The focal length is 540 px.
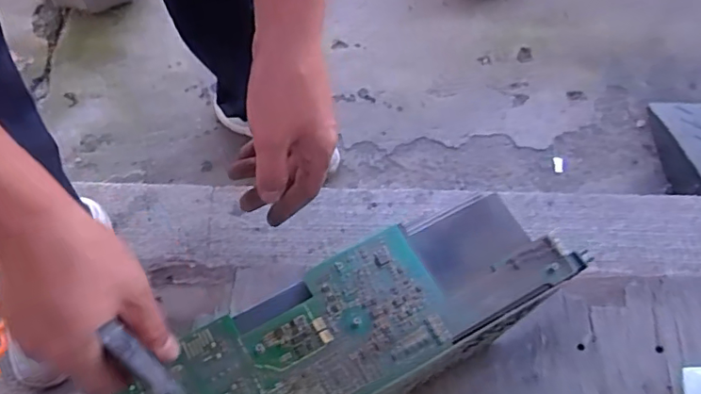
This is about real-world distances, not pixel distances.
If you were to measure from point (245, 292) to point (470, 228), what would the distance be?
1.025 ft

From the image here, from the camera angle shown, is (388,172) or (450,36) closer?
(388,172)

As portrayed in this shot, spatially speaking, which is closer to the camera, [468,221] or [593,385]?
[468,221]

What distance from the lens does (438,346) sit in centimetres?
43.4

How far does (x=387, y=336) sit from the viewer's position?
1.422ft

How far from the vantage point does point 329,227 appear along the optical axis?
2.791ft

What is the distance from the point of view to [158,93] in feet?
3.52

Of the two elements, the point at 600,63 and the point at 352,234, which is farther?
the point at 600,63

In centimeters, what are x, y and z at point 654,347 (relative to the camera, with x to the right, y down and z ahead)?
(37.0, 18.6, 67.5)

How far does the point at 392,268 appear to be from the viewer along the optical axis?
1.509 feet

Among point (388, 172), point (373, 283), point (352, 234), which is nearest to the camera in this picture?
point (373, 283)

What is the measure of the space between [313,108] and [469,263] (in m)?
0.21

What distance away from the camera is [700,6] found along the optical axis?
135.3 cm

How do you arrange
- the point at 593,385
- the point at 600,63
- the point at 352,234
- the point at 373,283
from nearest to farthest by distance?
the point at 373,283, the point at 593,385, the point at 352,234, the point at 600,63

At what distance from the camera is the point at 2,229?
0.27 metres

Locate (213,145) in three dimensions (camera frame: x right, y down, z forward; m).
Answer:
(-0.260, -0.095, 1.008)

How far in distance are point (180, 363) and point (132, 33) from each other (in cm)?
91.1

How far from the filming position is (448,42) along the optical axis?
1239mm

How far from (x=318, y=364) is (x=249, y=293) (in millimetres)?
266

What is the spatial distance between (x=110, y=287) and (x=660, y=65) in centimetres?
130.5

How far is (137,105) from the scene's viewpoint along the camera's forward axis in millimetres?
1063

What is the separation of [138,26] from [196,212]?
1.652 feet

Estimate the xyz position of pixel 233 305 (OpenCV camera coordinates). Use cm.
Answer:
(-14.7, 13.6, 65.1)
